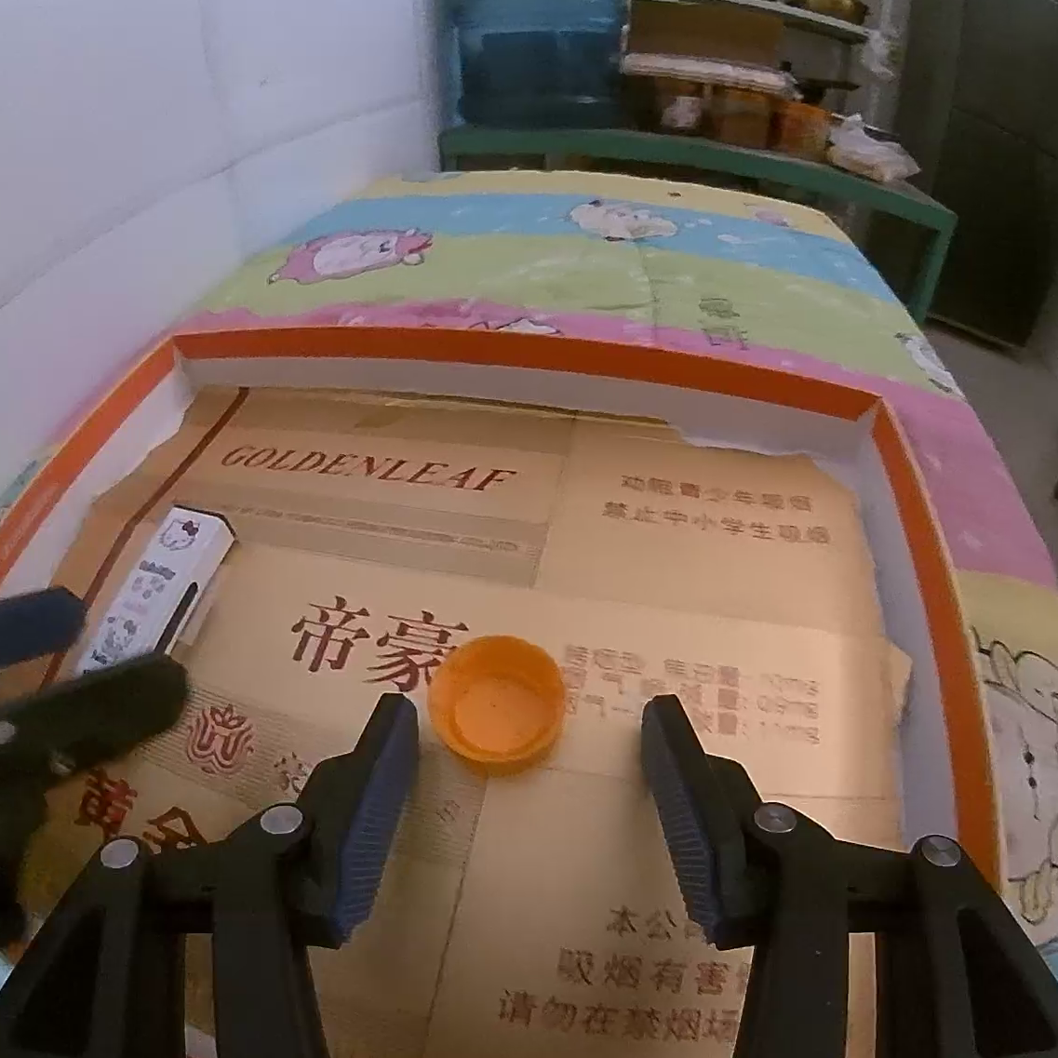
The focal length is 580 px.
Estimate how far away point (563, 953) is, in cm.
10.0
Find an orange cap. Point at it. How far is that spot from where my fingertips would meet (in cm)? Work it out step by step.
Where the fingertips would meet: pixel (538, 717), depth ≈ 12.9 cm
Orange cap: pixel (495, 701), depth ≈ 13.0 cm
Ahead = object depth - fingertip depth = 13.0 - 12.9 = 0.1 cm
Right of the fingertips ≈ -1.0 cm
Down from the fingertips ≈ -0.4 cm
Total distance = √(ahead² + right² + down²) = √(0.1² + (-1.0)² + (-0.4)²) = 1.1 cm
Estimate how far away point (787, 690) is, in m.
0.135
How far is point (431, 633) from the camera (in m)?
0.147
